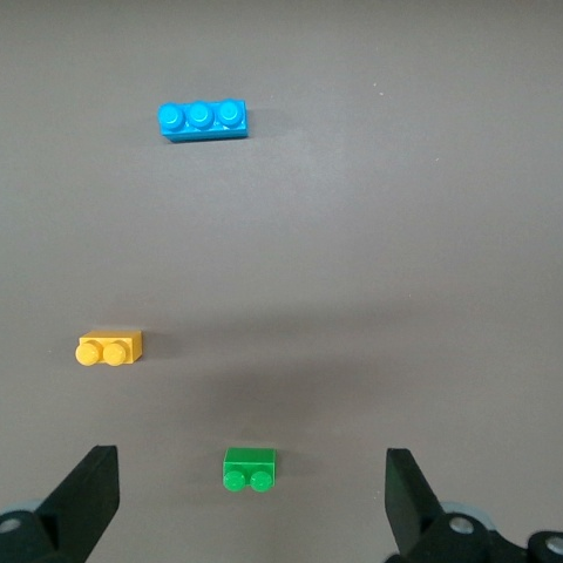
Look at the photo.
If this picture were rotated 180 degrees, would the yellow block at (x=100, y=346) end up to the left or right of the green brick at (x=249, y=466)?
right
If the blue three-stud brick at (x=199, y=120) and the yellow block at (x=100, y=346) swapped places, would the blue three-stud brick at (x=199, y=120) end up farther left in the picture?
yes
